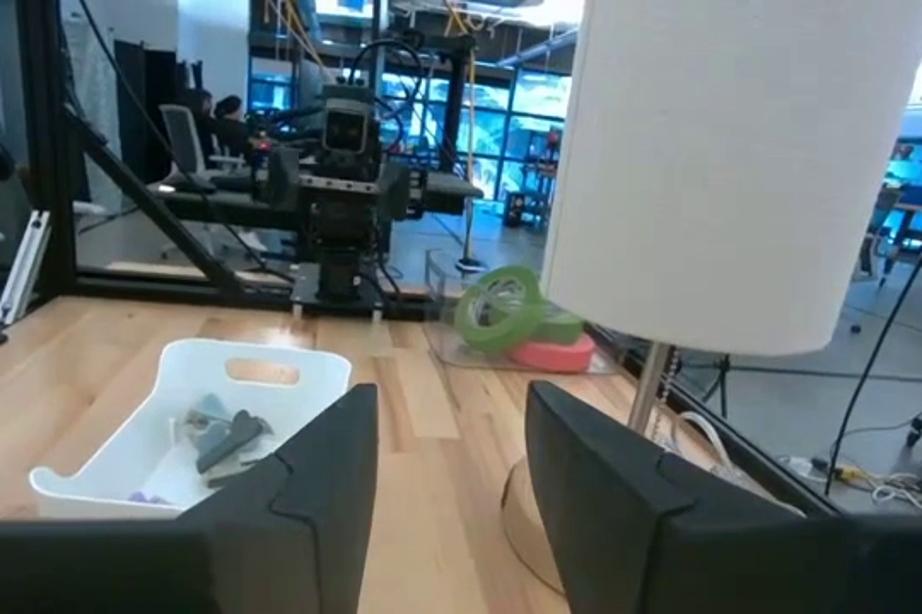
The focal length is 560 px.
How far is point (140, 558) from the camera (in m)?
0.04
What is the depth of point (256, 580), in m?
0.04
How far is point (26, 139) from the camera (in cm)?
64.1
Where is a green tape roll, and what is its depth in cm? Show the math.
Pixel: (507, 287)
Edge pixels: (481, 276), (519, 344)
Span in pixels = √((519 − 481)² + (344 − 276)²) = 78 px
Real span ≈ 9.9 cm
Distance = focal length × real span / span in pixels = 560 × 9.9 / 78 = 71.1 cm
